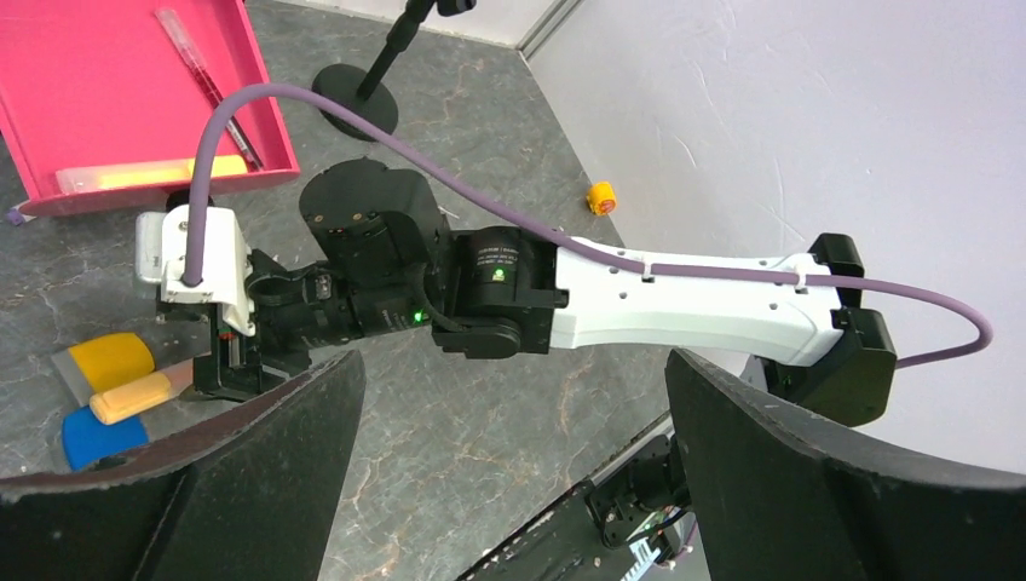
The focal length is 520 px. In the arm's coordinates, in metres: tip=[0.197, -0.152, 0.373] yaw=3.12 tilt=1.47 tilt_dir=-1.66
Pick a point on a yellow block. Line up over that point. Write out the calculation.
Yellow block: at (111, 357)
Going straight down, the gripper lands at: (228, 523)
Offset right in the picture: about -0.110 m
Offset up in the picture: about 0.099 m
Picture right, in the arm's axes = (cos(yaw), sin(yaw)) = (cos(3.12), sin(3.12)) = (-1.000, 0.022)
Picture up, in the arm's axes = (-sin(yaw), cos(yaw)) = (-0.022, -1.000)
Move = offset right * picture right + offset up * picture up = -0.110 * (-1.000, 0.022) + 0.099 * (-0.022, -1.000) = (0.108, -0.101) m
Goal = tip + move = (0.197, -0.152) + (0.108, -0.101) = (0.305, -0.253) m
Length of the move = sqrt(0.108^2 + (-0.101)^2) = 0.148 m
Lined up to begin with (within 0.02 m)? 0.148 >= 0.02, so no
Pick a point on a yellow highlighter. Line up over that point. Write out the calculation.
Yellow highlighter: at (122, 402)
Going straight down, the gripper lands at: (228, 523)
Offset right in the picture: about -0.093 m
Offset up in the picture: about 0.064 m
Picture right, in the arm's axes = (cos(yaw), sin(yaw)) = (cos(3.12), sin(3.12)) = (-1.000, 0.022)
Picture up, in the arm's axes = (-sin(yaw), cos(yaw)) = (-0.022, -1.000)
Move = offset right * picture right + offset up * picture up = -0.093 * (-1.000, 0.022) + 0.064 * (-0.022, -1.000) = (0.092, -0.066) m
Goal = tip + move = (0.197, -0.152) + (0.092, -0.066) = (0.289, -0.218) m
Length of the move = sqrt(0.092^2 + (-0.066)^2) = 0.113 m
Lined up to begin with (within 0.02 m)? 0.113 >= 0.02, so no
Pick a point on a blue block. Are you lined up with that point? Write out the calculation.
Blue block: at (94, 441)
Going straight down, the gripper lands at: (228, 523)
Offset right in the picture: about -0.100 m
Offset up in the picture: about 0.040 m
Picture right, in the arm's axes = (cos(yaw), sin(yaw)) = (cos(3.12), sin(3.12)) = (-1.000, 0.022)
Picture up, in the arm's axes = (-sin(yaw), cos(yaw)) = (-0.022, -1.000)
Move = offset right * picture right + offset up * picture up = -0.100 * (-1.000, 0.022) + 0.040 * (-0.022, -1.000) = (0.099, -0.042) m
Goal = tip + move = (0.197, -0.152) + (0.099, -0.042) = (0.296, -0.194) m
Length of the move = sqrt(0.099^2 + (-0.042)^2) = 0.108 m
Lined up (within 0.02 m)? 0.108 >= 0.02, so no
